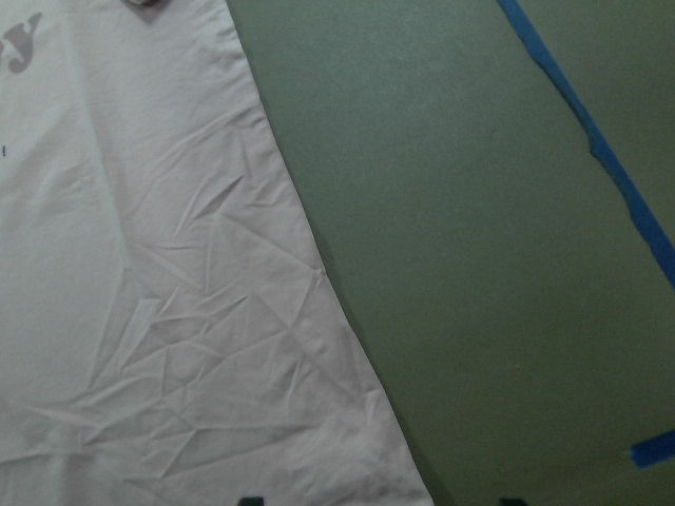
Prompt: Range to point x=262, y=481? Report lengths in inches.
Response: 10.1 in

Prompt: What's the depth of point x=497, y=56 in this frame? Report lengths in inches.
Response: 11.1 in

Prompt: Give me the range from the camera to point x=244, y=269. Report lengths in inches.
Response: 11.3 in

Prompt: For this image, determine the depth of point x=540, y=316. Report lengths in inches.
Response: 9.7 in

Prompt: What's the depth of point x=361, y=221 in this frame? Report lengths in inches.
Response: 10.9 in

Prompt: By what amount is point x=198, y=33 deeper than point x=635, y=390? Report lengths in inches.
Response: 4.2 in

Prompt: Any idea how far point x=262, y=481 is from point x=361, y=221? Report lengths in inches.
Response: 5.9 in

